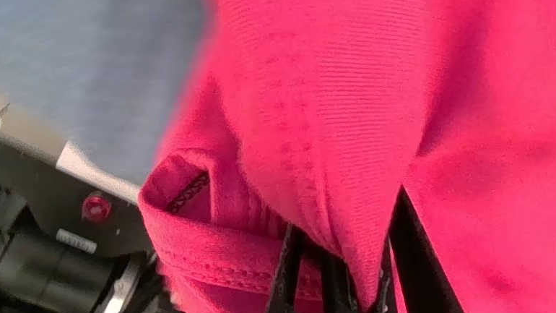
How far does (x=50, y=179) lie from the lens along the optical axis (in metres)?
0.485

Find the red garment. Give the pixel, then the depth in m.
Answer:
(493,147), 0.143 m

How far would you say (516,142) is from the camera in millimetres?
141

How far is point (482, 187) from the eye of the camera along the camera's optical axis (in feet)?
0.480

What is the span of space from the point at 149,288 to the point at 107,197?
19.5cm

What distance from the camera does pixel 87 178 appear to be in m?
0.488

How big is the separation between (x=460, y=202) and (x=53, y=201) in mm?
456

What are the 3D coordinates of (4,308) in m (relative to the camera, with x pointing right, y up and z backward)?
(-0.339, -0.189, -0.580)

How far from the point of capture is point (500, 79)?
133 millimetres

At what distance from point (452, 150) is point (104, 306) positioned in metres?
0.565

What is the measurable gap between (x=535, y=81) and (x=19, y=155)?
1.559 ft

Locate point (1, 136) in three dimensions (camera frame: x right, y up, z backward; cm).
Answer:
(-26.7, 1.9, -46.5)

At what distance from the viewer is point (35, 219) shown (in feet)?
1.651

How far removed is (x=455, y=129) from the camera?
140 mm

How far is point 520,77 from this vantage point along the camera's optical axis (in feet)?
0.436
